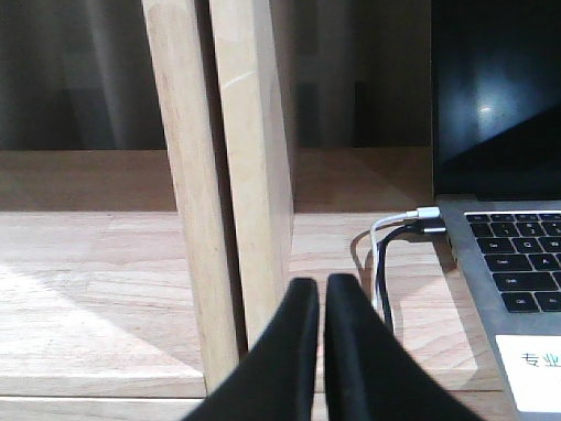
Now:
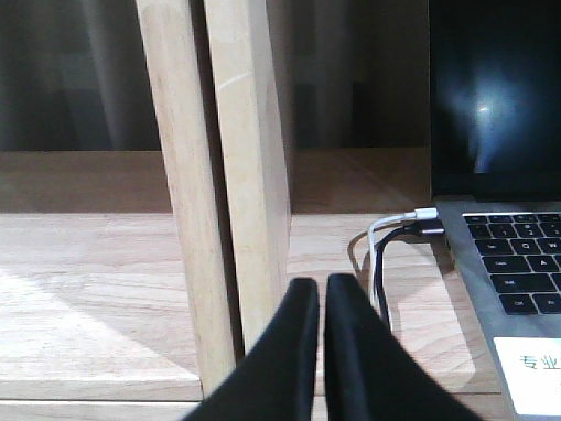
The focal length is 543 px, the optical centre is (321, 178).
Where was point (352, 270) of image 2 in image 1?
[353, 269]
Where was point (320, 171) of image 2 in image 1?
[322, 170]
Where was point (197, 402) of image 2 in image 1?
[201, 399]
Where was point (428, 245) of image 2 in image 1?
[430, 243]
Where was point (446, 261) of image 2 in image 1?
[448, 260]
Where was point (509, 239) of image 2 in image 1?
[511, 238]
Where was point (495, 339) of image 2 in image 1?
[497, 337]
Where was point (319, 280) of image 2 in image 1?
[319, 279]
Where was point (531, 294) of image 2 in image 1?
[533, 293]
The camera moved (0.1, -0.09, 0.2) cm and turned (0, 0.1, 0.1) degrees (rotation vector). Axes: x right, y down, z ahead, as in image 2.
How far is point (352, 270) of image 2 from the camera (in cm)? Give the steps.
Match in image 1: (353, 269)
Lens distortion: small
With the camera's turn undone = (353, 269) rotated by (0, -0.1, -0.1) degrees = (352, 269)
Disparity in y = 269 − 270 = -1 px, too small to triangulate
Estimated depth ≈ 38.4 cm
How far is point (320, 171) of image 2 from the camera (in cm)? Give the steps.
Match in image 1: (322, 170)
Lens distortion: small
With the camera's turn undone = (322, 170) rotated by (0, -0.1, -0.1) degrees = (321, 170)
Disparity in x = 321 − 320 = 1 px, too small to triangulate
Estimated depth ≈ 52.3 cm
